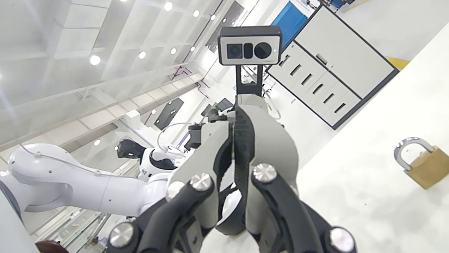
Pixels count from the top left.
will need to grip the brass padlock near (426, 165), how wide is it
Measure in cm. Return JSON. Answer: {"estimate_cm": 4.3}
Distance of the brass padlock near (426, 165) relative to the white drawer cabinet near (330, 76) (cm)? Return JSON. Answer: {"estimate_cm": 193.4}
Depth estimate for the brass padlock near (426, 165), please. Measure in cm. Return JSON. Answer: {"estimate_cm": 23.7}
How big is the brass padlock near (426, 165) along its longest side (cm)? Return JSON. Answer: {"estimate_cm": 6.1}
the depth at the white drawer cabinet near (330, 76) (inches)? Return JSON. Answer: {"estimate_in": 77.3}
